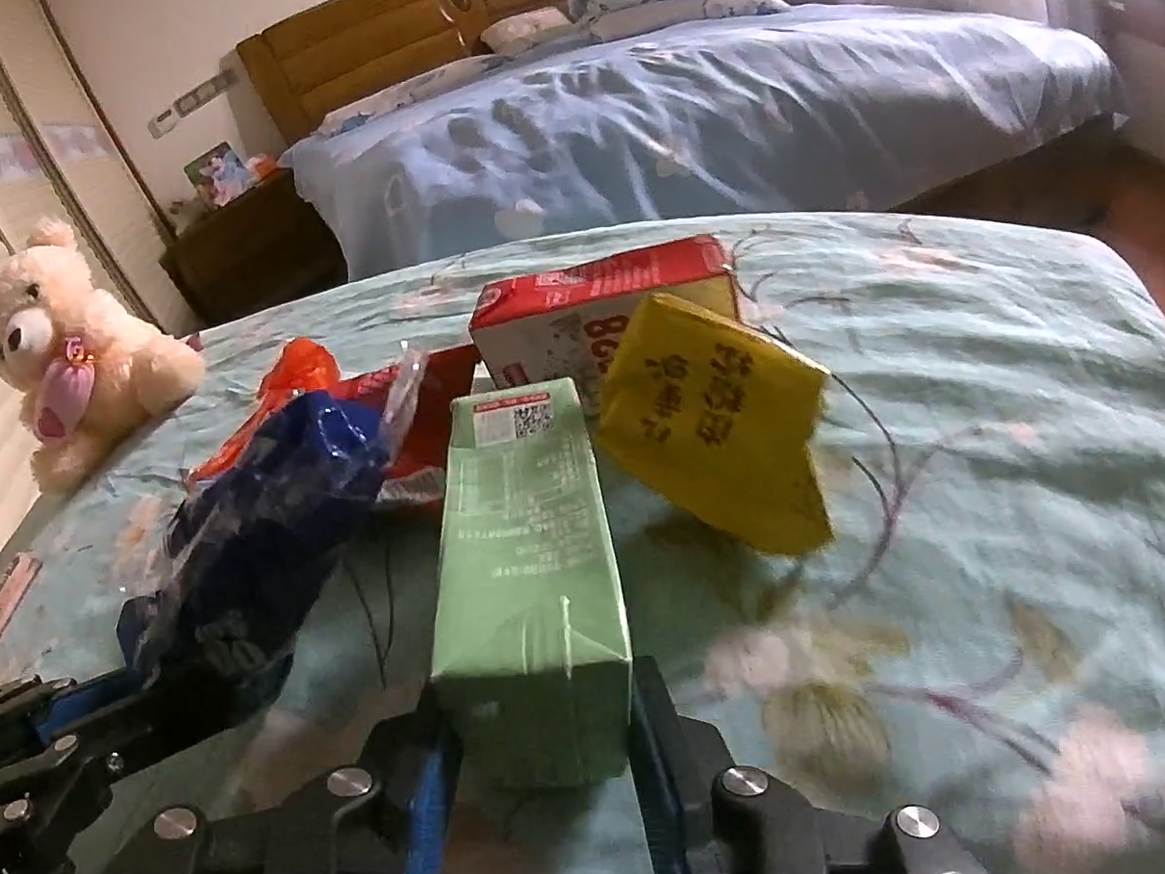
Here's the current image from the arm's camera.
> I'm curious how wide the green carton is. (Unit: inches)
about 1.3in
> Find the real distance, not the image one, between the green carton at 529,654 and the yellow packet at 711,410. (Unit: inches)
about 2.8in
